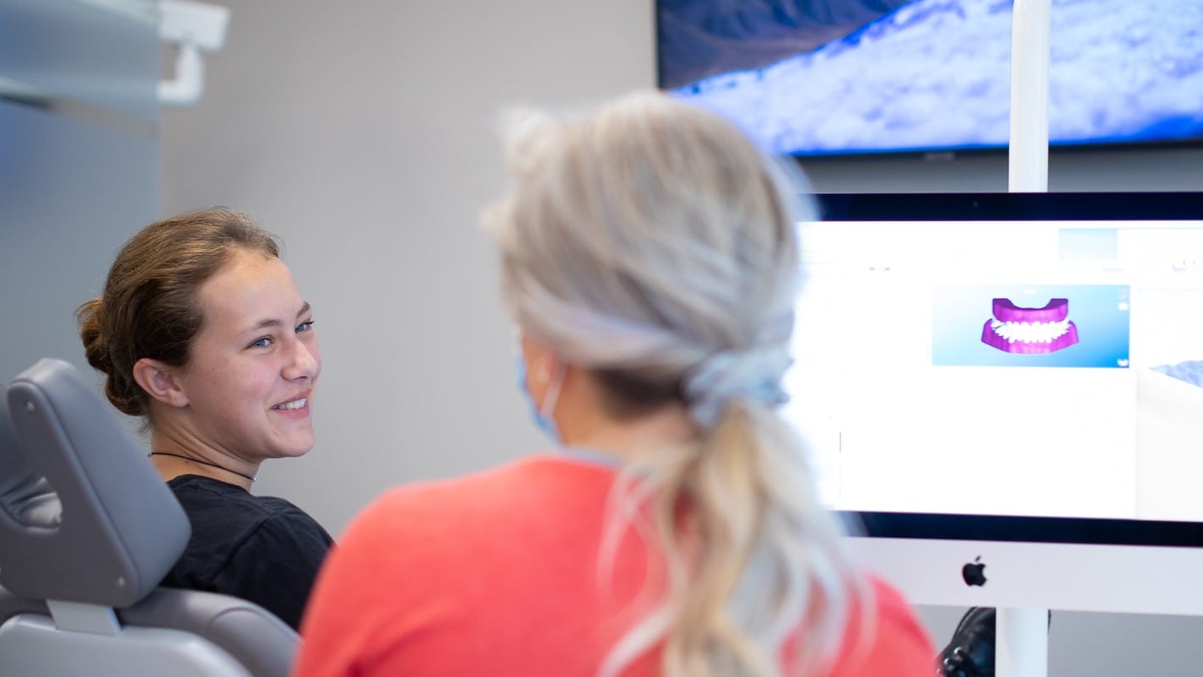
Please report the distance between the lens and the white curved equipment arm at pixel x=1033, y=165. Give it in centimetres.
Approximately 189.1 centimetres.
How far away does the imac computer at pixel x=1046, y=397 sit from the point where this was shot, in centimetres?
About 176.1 centimetres from the camera.
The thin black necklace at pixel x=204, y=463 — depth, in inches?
77.5 inches from the camera.
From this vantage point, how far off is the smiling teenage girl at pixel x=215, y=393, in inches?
Roughly 76.7 inches.
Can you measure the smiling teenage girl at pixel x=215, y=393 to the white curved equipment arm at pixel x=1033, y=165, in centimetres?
Around 79.5 centimetres.
